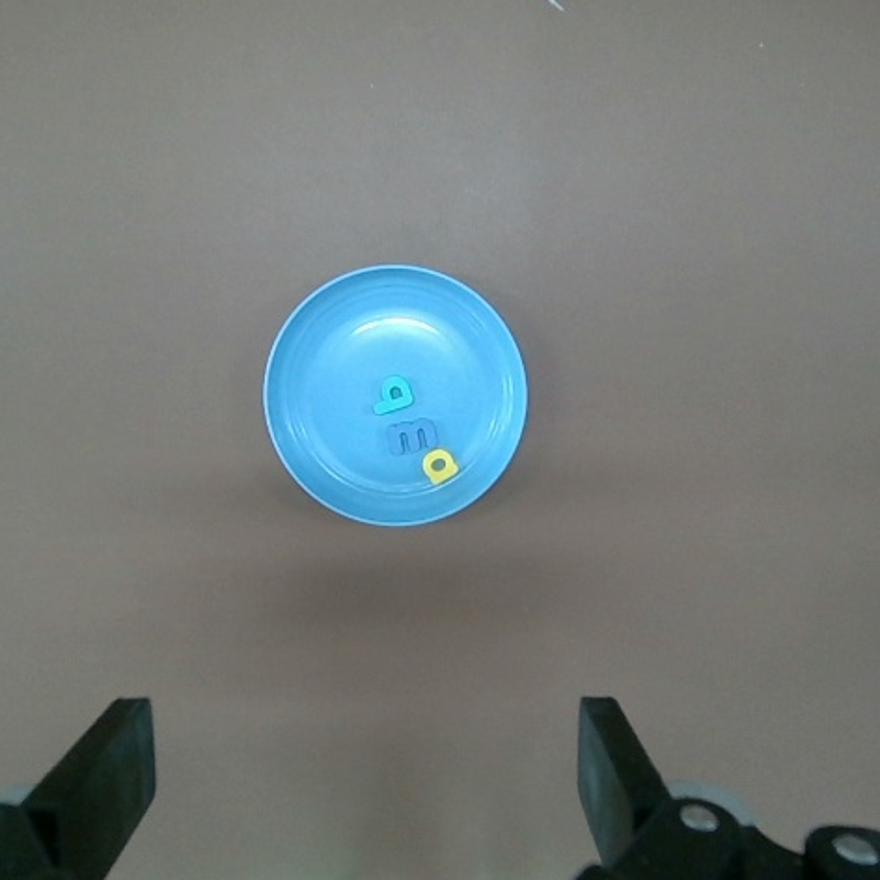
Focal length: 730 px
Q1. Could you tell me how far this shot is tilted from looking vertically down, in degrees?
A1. 10°

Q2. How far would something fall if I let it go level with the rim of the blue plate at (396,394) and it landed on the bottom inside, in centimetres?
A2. 1.7 cm

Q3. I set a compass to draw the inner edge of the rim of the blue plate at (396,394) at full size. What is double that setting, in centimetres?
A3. 18.4 cm

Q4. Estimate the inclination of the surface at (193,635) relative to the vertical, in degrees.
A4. 90°

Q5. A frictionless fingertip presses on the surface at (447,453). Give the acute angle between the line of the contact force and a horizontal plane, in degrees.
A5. 83°

